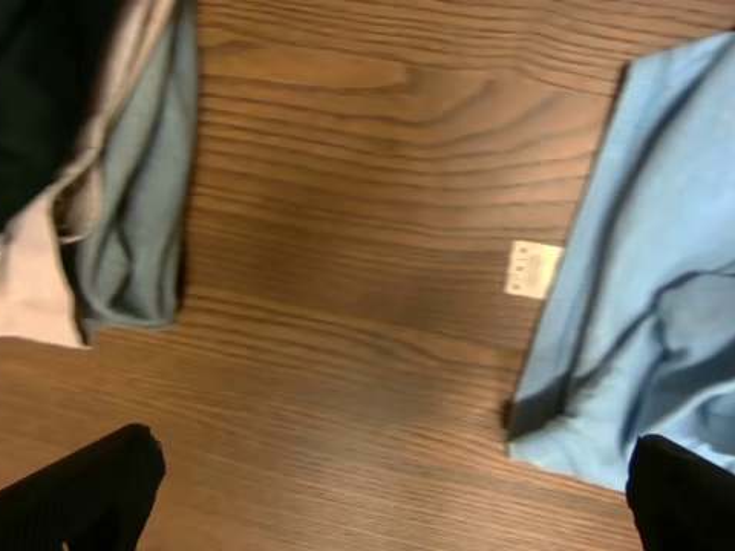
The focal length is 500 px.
Input: Does pointing the jaws straight at the black garment at [0, 54] require an upward or a downward shift in the gripper camera image? Tell me briefly.
Output: Looks like up.
Input: What's the fingertip-to-target distance if the target is the small white tag? Tell me briefly.
Output: I'd put it at 16.2cm.
Input: Test item: indicate whether the black garment at [0, 54] is located left or right of the gripper. Tell me briefly.
Output: Looks like left.
Input: Report the depth value at the black garment at [0, 54]. Tell me briefly.
Output: Looks like 14.7cm.
